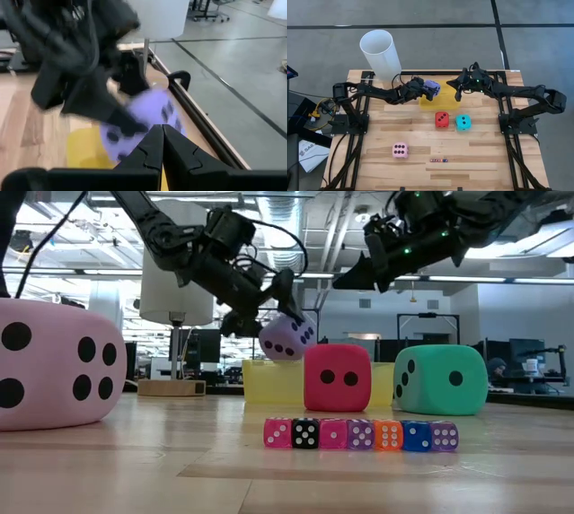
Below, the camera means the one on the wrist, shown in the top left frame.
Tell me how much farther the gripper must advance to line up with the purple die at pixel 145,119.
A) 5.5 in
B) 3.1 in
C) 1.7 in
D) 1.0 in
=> B) 3.1 in
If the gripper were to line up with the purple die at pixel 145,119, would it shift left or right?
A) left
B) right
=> A) left
